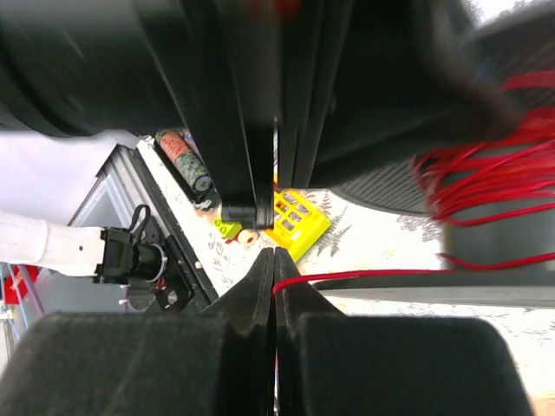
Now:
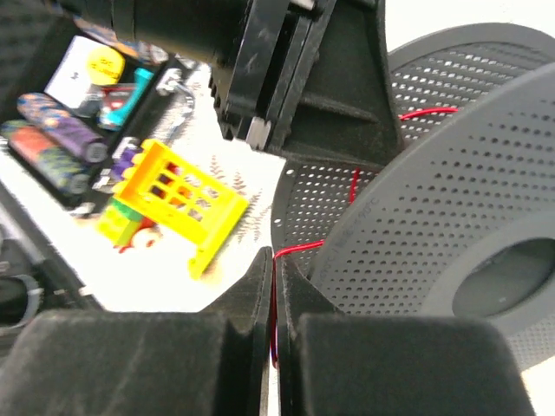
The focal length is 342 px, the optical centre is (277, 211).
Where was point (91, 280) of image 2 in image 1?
[203, 258]
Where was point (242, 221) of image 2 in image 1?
[324, 236]
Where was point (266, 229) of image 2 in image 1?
[343, 246]
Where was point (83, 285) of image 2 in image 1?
[198, 260]
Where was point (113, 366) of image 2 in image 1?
on the gripper
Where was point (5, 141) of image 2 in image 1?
[156, 142]
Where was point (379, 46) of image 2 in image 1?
moved
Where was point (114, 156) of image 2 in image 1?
hidden
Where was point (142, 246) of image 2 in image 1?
[244, 241]
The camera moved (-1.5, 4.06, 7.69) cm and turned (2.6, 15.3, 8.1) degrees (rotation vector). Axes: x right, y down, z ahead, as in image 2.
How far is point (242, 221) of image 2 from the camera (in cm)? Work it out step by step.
Same point in image 1: (324, 236)
Lens distortion: small
With the camera's turn undone = (324, 236) rotated by (-2.6, -15.3, -8.1) degrees = (237, 251)
Parallax in y = 251 - 221 = 30 px
Pixels from centre = 251 - 211 = 40 px
Depth = (focal length · move down - pixels from centre · move ahead) / parallax = (342 · 4.06 - 40 · 7.69) / 30 = (1388.52 - 307.6) / 30 = 1080.92 / 30 = 36.0 cm
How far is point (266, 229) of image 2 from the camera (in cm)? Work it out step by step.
Same point in image 1: (343, 246)
Lens distortion: small
With the camera's turn undone = (343, 246) rotated by (-2.6, -15.3, -8.1) degrees = (257, 258)
Parallax in y = 258 - 229 = 29 px
Pixels from centre = 258 - 211 = 47 px
Depth = (focal length · move down - pixels from centre · move ahead) / parallax = (342 · 4.06 - 47 · 7.69) / 29 = (1388.52 - 361.43) / 29 = 1027.09 / 29 = 35.4 cm
